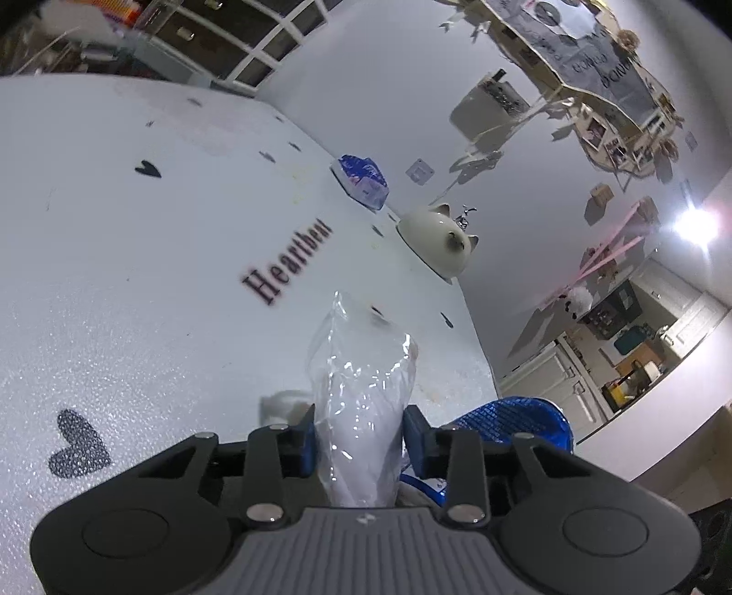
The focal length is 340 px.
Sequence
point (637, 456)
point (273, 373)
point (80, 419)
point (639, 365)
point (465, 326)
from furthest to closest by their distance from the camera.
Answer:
point (639, 365) → point (637, 456) → point (465, 326) → point (273, 373) → point (80, 419)

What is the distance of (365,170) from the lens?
0.604 m

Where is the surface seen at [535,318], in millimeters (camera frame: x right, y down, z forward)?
(525, -48, 960)

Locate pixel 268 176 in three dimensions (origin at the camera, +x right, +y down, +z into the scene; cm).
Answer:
(-11.8, -19.3, 37.6)

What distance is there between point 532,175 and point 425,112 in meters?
0.325

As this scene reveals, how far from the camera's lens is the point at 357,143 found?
0.773m

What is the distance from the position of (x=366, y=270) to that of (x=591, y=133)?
82.0 centimetres

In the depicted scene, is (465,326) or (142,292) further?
(465,326)

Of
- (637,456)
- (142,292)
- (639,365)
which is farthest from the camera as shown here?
(639,365)

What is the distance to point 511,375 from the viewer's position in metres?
2.601

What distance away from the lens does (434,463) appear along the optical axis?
0.335 feet

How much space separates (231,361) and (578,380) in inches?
94.34

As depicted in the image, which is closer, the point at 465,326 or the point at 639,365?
the point at 465,326

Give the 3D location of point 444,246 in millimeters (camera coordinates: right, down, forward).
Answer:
(163, -182, 678)

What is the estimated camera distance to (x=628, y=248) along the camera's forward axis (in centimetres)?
79.8

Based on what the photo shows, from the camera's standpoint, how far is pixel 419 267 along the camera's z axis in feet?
2.121

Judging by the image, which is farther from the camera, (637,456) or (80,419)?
(637,456)

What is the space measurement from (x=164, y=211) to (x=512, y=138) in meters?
0.848

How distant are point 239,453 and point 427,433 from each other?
0.062 m

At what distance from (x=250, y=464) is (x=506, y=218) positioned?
0.921 m

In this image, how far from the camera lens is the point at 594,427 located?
65.62 inches

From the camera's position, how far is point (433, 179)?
802mm

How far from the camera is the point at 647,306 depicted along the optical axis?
2.078 meters
